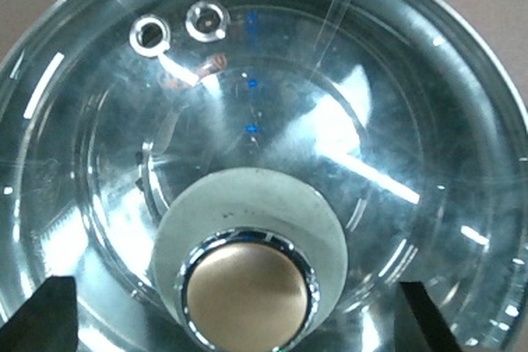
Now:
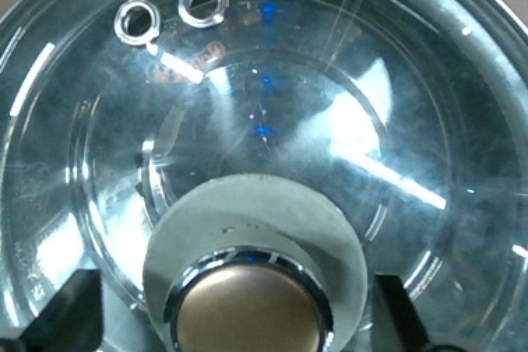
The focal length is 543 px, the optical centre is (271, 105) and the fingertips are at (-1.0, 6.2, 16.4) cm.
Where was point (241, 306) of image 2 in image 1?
[241, 277]
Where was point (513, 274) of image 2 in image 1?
[474, 259]
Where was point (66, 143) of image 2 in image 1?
[73, 142]
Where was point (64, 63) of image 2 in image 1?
[80, 70]
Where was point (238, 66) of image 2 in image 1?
[231, 72]
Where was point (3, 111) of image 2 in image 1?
[20, 113]
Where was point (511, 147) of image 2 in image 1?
[472, 146]
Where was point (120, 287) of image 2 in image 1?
[121, 274]
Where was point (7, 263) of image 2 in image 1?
[24, 249]
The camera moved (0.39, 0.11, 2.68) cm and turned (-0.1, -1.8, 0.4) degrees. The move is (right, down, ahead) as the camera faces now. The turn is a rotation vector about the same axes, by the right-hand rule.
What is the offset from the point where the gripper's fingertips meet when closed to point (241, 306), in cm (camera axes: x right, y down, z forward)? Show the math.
Match in image 1: (241, 277)
Lens distortion: small
With the camera's turn undone = (241, 277) rotated by (0.1, 1.8, -0.4) degrees = (259, 276)
Disparity in y = 276 - 306 = -30 px
Pixels from centre = 276 - 105 = 171 px
Depth = (focal length × move down - pixels from centre × move ahead) / disparity = (543 × 0.11 - 171 × 2.68) / (-30) = (59.73 - 458.28) / (-30) = -398.55 / (-30) = 13.3 cm
Right of the camera = (x - centre x) × depth / focal length = (241 - 271) × 13.3 / 543 = -0.7 cm
Down from the camera = (y - centre y) × depth / focal length = (306 - 105) × 13.3 / 543 = 4.9 cm
Offset = (right, down, depth) - fingertips = (-0.7, 4.9, 13.3) - (-1.0, 6.2, 16.4) = (0.3, -1.3, -3.1) cm
Between the fingers? maybe
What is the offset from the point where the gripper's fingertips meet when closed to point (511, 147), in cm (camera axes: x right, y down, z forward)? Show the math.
Match in image 1: (472, 146)
Lens distortion: small
With the camera's turn undone = (472, 146) rotated by (0.1, 1.8, -0.4) degrees = (492, 144)
Disparity in x = 492 - 511 = -19 px
Pixels from centre = 492 - 271 = 221 px
Depth = (focal length × move right - pixels from centre × move ahead) / disparity = (543 × 0.39 - 221 × 2.68) / (-19) = (211.77 - 592.28) / (-19) = -380.51 / (-19) = 20.0 cm
Right of the camera = (x - centre x) × depth / focal length = (511 - 271) × 20.0 / 543 = 8.8 cm
Down from the camera = (y - centre y) × depth / focal length = (147 - 105) × 20.0 / 543 = 1.5 cm
Offset = (right, down, depth) - fingertips = (8.8, 1.5, 20.0) - (-1.0, 6.2, 16.4) = (9.8, -4.7, 3.6) cm
Between the fingers? no
